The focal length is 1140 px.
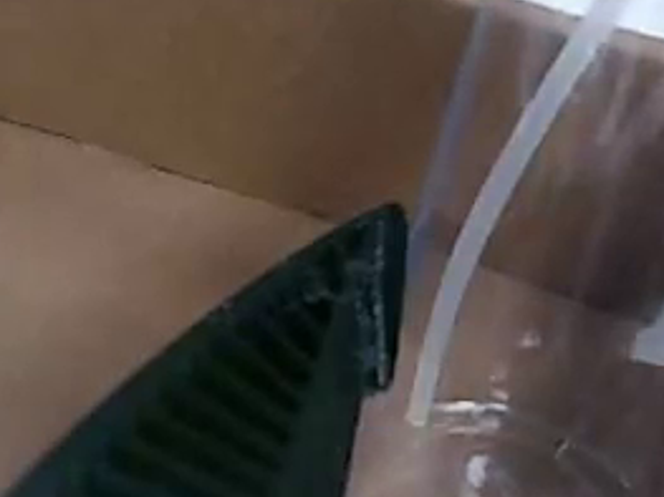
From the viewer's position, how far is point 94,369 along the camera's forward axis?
0.590 feet

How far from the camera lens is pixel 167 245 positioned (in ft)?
0.635

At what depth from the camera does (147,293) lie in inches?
7.40

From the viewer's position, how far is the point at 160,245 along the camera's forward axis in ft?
0.634

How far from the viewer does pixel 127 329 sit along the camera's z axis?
7.24 inches
